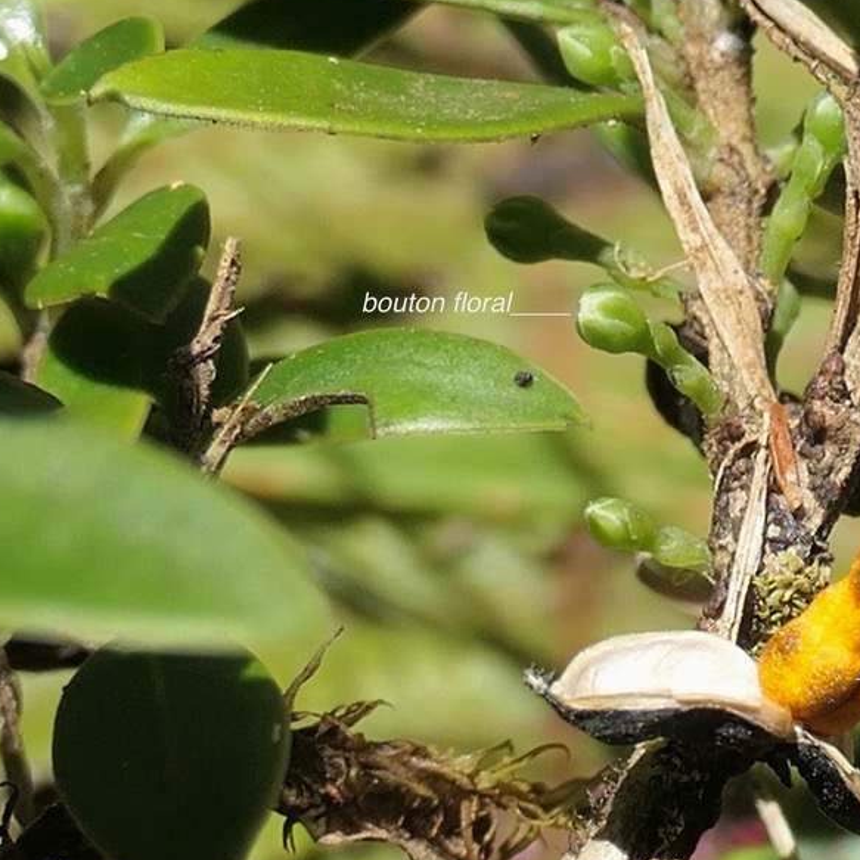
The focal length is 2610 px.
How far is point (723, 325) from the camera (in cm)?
10.7
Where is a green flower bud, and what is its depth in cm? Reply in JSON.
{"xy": [540, 233], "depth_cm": 11.3}
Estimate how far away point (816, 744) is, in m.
0.097
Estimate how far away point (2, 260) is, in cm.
10.8
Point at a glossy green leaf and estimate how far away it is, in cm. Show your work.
Location: (350, 98)
Opposite edges: (102, 80), (637, 111)
Size in pixels = sqrt((637 - 102)^2 + (111 - 80)^2) = 536 px
Real size ≈ 2.1 cm
Distance from the camera = focal length * real size / size in pixels = 2610 * 2.1 / 536 = 10.2 cm
